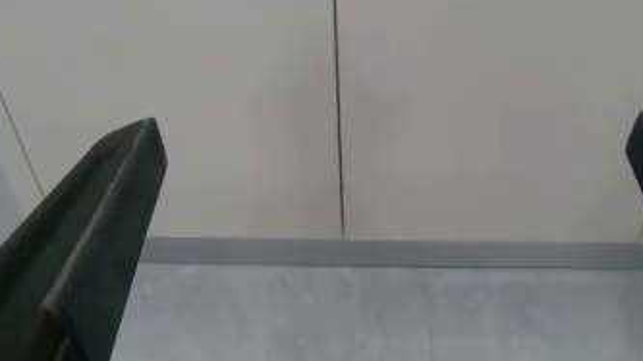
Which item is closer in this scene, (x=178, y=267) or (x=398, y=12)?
(x=398, y=12)

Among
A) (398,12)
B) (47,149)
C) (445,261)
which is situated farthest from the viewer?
(445,261)

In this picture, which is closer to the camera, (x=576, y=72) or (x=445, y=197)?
(x=576, y=72)

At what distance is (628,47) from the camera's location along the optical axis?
67.7 centimetres

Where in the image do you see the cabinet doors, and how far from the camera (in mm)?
[327,2], 674 mm

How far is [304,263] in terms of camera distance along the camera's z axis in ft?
3.37

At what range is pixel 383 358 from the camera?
902mm

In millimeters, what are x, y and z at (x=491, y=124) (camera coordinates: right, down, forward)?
(211, -70, 760)

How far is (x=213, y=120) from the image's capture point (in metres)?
0.79

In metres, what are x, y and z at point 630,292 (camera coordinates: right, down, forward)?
(0.484, 0.175, 0.948)

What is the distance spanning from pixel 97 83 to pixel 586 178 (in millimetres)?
634

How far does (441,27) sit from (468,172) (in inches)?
8.52

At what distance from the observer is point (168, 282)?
103.2 cm

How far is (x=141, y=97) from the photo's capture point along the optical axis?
771 mm

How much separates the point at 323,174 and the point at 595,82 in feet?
1.18

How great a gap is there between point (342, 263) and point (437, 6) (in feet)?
1.60

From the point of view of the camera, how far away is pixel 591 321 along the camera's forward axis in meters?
0.92

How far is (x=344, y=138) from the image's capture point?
792 mm
